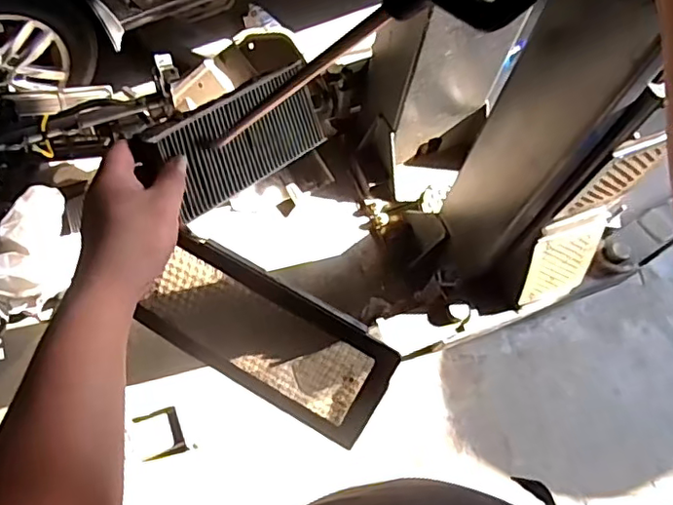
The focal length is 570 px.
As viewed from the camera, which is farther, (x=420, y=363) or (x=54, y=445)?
(x=420, y=363)

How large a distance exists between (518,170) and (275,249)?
2.481ft

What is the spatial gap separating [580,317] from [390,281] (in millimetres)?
497

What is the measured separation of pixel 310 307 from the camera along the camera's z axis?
1.371 ft

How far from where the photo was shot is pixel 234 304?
17.94 inches

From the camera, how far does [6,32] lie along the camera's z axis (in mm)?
1381

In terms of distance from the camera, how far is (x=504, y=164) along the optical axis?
1.157 meters

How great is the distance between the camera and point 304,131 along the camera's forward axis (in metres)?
0.553

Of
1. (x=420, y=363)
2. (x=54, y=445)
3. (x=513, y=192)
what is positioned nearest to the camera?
(x=54, y=445)

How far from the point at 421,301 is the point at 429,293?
0.060m

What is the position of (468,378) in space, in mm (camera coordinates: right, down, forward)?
(329, 317, 1528)

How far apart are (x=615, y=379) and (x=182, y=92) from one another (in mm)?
1380

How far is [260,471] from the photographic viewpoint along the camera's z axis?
1.391 m

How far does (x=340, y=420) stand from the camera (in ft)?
1.487

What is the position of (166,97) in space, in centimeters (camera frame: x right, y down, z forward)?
(-42.7, -39.1, 138.8)

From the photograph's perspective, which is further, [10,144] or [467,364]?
[467,364]

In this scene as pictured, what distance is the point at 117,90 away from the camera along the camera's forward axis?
1.708m

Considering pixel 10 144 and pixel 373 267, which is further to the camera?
pixel 373 267

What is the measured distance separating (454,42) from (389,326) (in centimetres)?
66.7

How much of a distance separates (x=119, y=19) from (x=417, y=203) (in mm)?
965

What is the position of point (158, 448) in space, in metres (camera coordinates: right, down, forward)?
(-0.418, 0.460, 1.321)

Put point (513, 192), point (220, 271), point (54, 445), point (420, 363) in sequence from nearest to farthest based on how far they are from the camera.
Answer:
point (54, 445) → point (220, 271) → point (513, 192) → point (420, 363)

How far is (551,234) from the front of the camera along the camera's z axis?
1.232 metres
